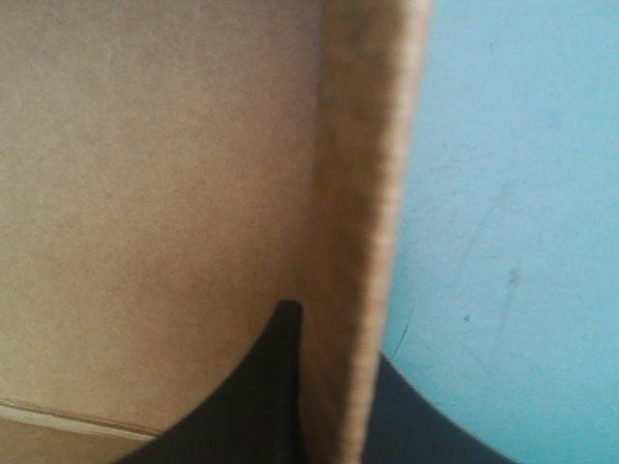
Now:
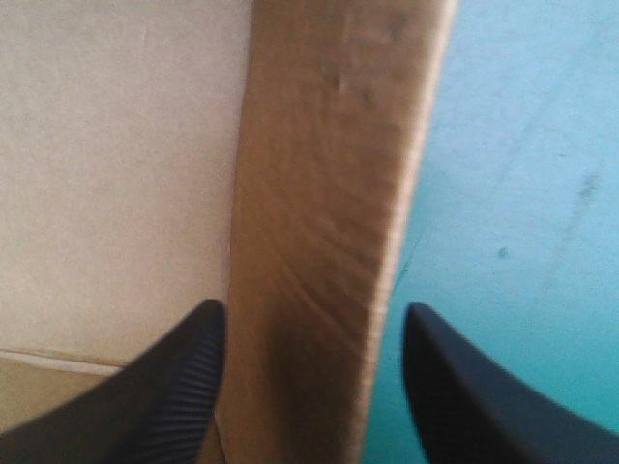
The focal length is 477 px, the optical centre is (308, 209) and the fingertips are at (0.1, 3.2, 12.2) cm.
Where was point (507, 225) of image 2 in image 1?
[467, 301]
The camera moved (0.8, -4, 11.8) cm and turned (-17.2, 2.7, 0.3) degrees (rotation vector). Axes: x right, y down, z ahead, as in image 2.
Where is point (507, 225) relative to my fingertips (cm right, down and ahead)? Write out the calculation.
In image 1: (467, 301)
Lens distortion: small
Corrected for the turn = (467, 301) rotated by (17.2, -2.7, -0.3) degrees = (441, 155)
Parallax in y = 155 − 225 = -70 px
Pixels from centre = 155 − 209 = -54 px
Depth = (focal length × move down − pixels from centre × move ahead) / parallax = (477 × (-4) − (-54) × 11.8) / (-70) = (-1908 − (-637.2)) / (-70) = -1270.8 / (-70) = 18.2 cm
Right of the camera = (x − centre x) × depth / focal length = (507 − 308) × 18.2 / 477 = 7.6 cm
Down from the camera = (y − centre y) × depth / focal length = (225 − 209) × 18.2 / 477 = 0.6 cm
Offset = (right, down, depth) − fingertips = (7.6, 0.6, 18.2) − (0.1, 3.2, 12.2) = (7.5, -2.6, 6.0) cm
If I closed now, would that point be between the fingertips? no
